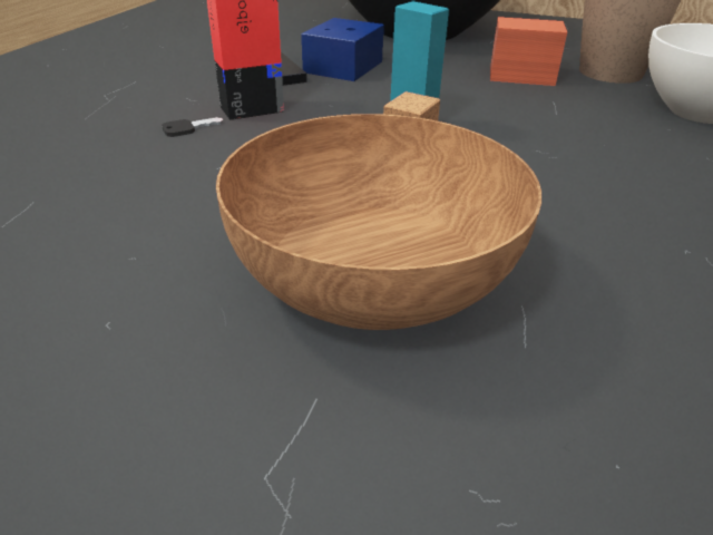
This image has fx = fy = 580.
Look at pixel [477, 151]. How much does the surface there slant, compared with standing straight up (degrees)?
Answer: 4 deg
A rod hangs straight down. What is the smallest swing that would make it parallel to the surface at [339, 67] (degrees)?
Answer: 0 deg
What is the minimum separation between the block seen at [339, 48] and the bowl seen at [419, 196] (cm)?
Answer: 21.0 cm
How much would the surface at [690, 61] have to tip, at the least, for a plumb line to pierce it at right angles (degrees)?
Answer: 85 deg
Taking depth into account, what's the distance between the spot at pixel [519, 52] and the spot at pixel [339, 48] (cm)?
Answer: 15.5 cm
